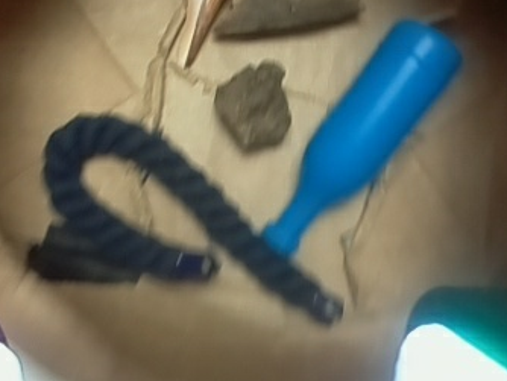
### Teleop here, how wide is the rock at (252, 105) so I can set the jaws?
I'd put it at 3 cm.

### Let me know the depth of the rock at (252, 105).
Roughly 24 cm from the viewpoint.

